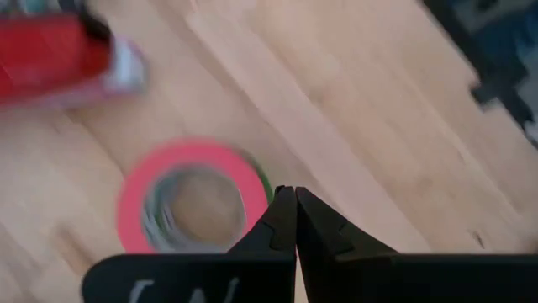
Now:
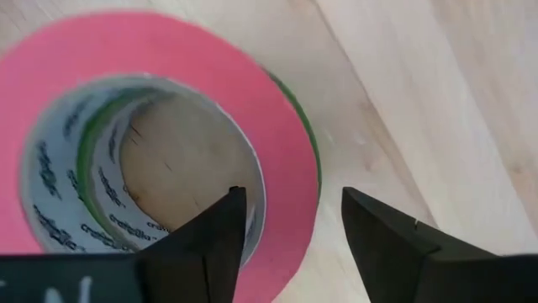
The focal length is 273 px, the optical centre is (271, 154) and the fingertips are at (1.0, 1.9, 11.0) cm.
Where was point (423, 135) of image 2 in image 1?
[334, 176]
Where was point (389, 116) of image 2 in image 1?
[313, 169]
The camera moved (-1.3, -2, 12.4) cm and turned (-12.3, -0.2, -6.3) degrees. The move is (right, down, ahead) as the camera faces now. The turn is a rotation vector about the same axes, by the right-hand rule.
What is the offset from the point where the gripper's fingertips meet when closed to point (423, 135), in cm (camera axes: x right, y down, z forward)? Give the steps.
Same point in image 1: (334, 176)
Lens distortion: small
Without the rotation = (334, 176) rotated by (12.3, 0.2, 6.3) degrees = (336, 124)
Shift in x = 336 − 423 = -87 px
Pixels from centre = 336 − 271 = 65 px
Depth = (focal length × move right − pixels from centre × move ahead) / shift = (273 × (-1.3) − 65 × 12.4) / (-87) = (-354.9 − 806) / (-87) = -1160.9 / (-87) = 13.3 cm
Right of the camera = (x − centre x) × depth / focal length = (423 − 271) × 13.3 / 273 = 7.4 cm
Down from the camera = (y − centre y) × depth / focal length = (135 − 154) × 13.3 / 273 = -0.9 cm
From the fingertips = (right, down, depth) − fingertips = (7.4, -0.9, 13.3) − (1.0, 1.9, 11.0) = (6.4, -2.8, 2.3) cm
Between the fingers? no
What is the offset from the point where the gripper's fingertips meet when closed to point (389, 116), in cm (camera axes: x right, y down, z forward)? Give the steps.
Same point in image 1: (313, 169)
Lens distortion: small
Without the rotation = (313, 169) rotated by (12.3, 0.2, 6.3) degrees = (316, 115)
Shift in x = 316 − 389 = -73 px
Pixels from centre = 316 − 271 = 45 px
Depth = (focal length × move right − pixels from centre × move ahead) / shift = (273 × (-1.3) − 45 × 12.4) / (-73) = (-354.9 − 558) / (-73) = -912.9 / (-73) = 12.5 cm
Right of the camera = (x − centre x) × depth / focal length = (389 − 271) × 12.5 / 273 = 5.4 cm
Down from the camera = (y − centre y) × depth / focal length = (116 − 154) × 12.5 / 273 = -1.7 cm
From the fingertips = (right, down, depth) − fingertips = (5.4, -1.7, 12.5) − (1.0, 1.9, 11.0) = (4.4, -3.6, 1.5) cm
Between the fingers? no
